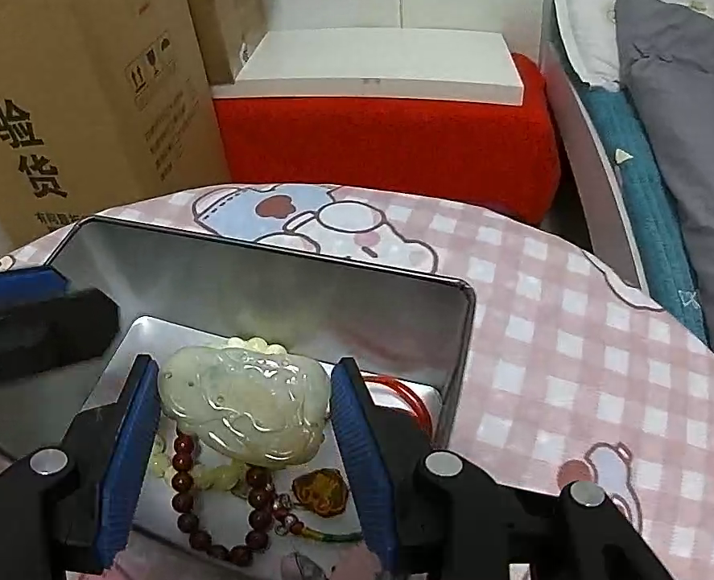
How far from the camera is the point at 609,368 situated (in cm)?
19.6

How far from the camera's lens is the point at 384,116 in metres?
0.975

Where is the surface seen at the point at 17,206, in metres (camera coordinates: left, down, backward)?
(0.676, -0.162, -0.825)

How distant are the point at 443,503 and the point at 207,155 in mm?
988

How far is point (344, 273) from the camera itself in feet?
0.501

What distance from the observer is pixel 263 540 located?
0.152 m

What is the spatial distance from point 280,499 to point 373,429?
0.086m

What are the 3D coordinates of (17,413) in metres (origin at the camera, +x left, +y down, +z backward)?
(0.115, 0.047, -0.141)

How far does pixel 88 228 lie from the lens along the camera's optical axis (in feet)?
0.537

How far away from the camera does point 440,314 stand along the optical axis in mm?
155

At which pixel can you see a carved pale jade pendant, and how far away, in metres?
(245,402), 0.114 metres

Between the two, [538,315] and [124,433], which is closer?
[124,433]

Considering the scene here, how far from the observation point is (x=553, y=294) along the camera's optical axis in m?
0.220

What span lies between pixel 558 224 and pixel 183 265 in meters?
1.187

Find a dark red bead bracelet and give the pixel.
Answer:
(190,520)

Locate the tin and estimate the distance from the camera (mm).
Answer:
[285,285], 165 mm

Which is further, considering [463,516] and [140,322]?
[140,322]

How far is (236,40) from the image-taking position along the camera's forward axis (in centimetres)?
97.2

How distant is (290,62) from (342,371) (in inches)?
42.08

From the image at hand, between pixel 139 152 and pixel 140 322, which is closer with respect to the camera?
pixel 140 322
